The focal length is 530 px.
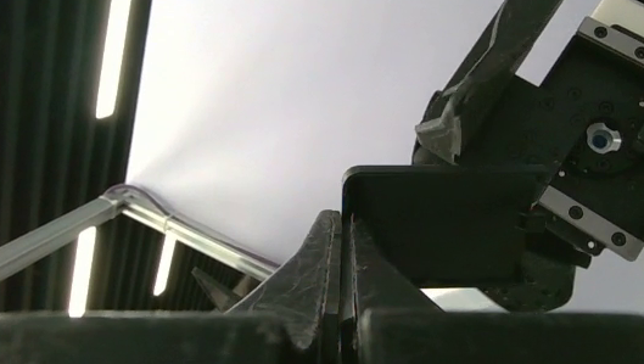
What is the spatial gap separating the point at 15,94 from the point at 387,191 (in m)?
2.007

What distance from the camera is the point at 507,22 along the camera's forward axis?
0.201 metres

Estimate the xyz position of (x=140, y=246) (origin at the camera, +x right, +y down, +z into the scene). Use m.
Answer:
(-0.985, 0.349, 2.950)

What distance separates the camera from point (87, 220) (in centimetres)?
80.5

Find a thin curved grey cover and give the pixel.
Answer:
[446,220]

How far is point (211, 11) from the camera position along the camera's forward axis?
0.762 metres

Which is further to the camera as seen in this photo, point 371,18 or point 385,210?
point 371,18

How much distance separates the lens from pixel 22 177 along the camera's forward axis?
6.523 ft

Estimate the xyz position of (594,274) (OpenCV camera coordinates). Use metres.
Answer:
(0.394, 0.134, 0.739)

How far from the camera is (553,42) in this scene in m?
0.639

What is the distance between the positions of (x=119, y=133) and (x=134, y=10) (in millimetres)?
528

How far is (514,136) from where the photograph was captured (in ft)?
0.736

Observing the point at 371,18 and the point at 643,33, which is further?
the point at 371,18

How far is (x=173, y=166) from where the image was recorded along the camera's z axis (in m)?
0.869

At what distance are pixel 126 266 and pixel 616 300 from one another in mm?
2621

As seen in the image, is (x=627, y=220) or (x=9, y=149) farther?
(x=9, y=149)

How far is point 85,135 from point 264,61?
1.647 meters

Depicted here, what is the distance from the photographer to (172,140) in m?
0.853
